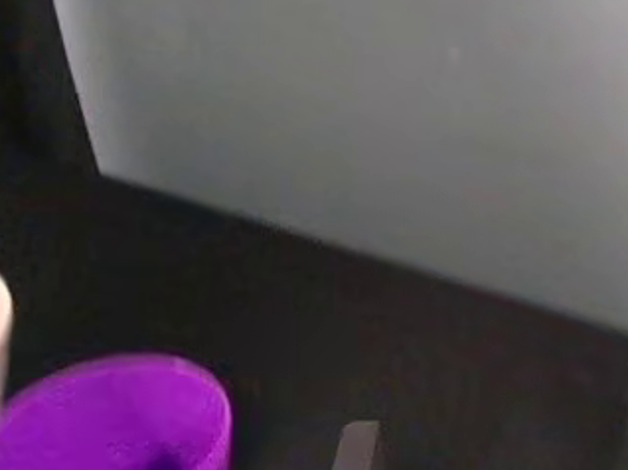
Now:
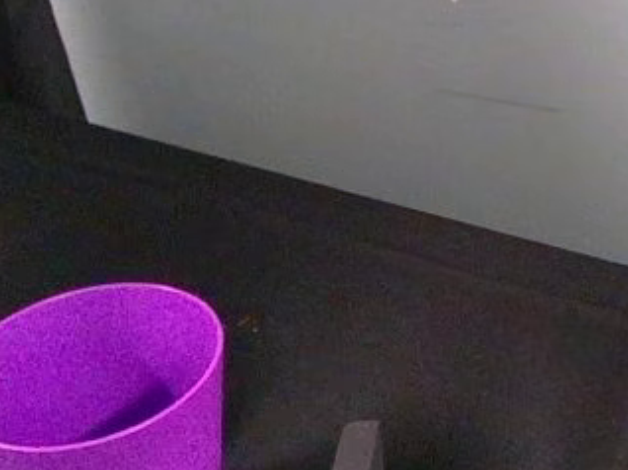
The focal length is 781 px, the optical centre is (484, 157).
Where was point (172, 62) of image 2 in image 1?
[180, 103]
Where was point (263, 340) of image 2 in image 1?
[264, 400]
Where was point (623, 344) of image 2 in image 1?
[612, 409]
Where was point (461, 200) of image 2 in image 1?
[460, 245]
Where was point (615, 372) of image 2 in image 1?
[604, 437]
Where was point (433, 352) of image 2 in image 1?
[428, 415]
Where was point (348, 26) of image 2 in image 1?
[353, 74]
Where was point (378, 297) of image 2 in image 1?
[376, 357]
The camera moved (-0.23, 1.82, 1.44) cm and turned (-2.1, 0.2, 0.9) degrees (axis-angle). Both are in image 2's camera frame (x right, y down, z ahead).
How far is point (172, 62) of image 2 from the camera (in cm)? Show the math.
In image 1: (180, 103)
Lens distortion: small
Corrected for the turn = (180, 103) rotated by (2.1, -0.2, -0.9) degrees = (175, 79)
Shift in y = 79 - 62 = 17 px
Pixels from centre = 79 - 157 = -78 px
Depth = (focal length * move down - pixels from centre * move ahead) / shift = (781 * 1.82 - (-78) * 1.44) / 17 = (1421.42 - (-112.32)) / 17 = 1533.74 / 17 = 90.2 cm
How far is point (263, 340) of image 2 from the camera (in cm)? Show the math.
In image 1: (264, 400)
Lens distortion: small
Corrected for the turn = (264, 400) rotated by (2.1, -0.2, -0.9) degrees = (267, 373)
Shift in y = 373 - 340 = 33 px
Pixels from centre = 373 - 157 = 216 px
Depth = (focal length * move down - pixels from centre * move ahead) / shift = (781 * 1.82 - 216 * 1.44) / 33 = (1421.42 - 311.04) / 33 = 1110.38 / 33 = 33.6 cm
